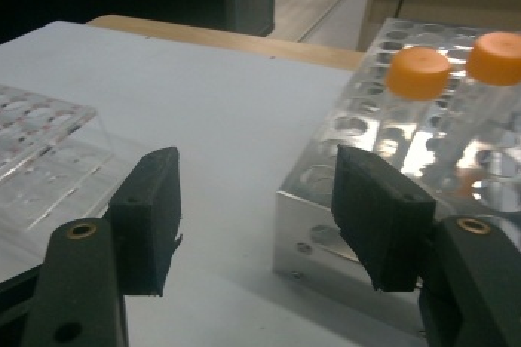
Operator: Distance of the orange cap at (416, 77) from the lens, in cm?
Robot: 11
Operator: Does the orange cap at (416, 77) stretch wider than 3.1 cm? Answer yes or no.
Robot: no
